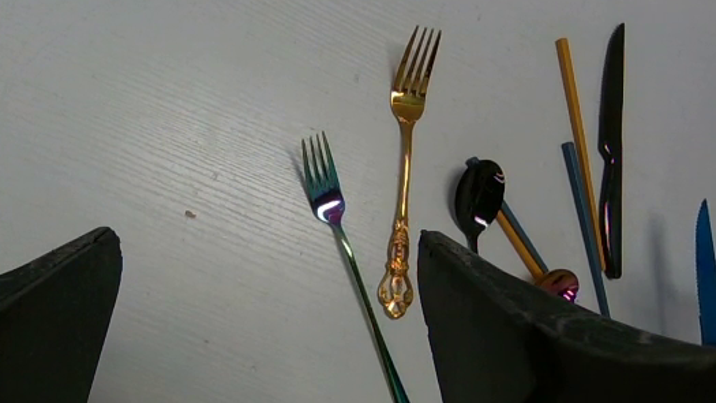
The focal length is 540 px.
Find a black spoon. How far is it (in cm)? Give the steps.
Pixel: (479, 197)
Edge pixels: (462, 230), (495, 163)
Size in pixels = √((495 − 462)² + (230 − 163)²) = 75 px
True size ≈ 5.3 cm
Distance from the camera = focal length × true size ÷ size in pixels = 540 × 5.3 ÷ 75 = 38.2 cm
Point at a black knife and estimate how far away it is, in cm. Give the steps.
Pixel: (613, 79)
Edge pixels: (609, 278), (612, 33)
Size in pixels = √((612 − 609)² + (278 − 33)²) = 245 px
True size ≈ 20.4 cm
Distance from the camera = focal length × true size ÷ size in pixels = 540 × 20.4 ÷ 245 = 45.0 cm
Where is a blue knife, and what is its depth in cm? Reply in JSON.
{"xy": [707, 265], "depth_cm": 43.3}
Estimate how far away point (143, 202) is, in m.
0.33
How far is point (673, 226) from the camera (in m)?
0.44
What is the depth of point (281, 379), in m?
0.34
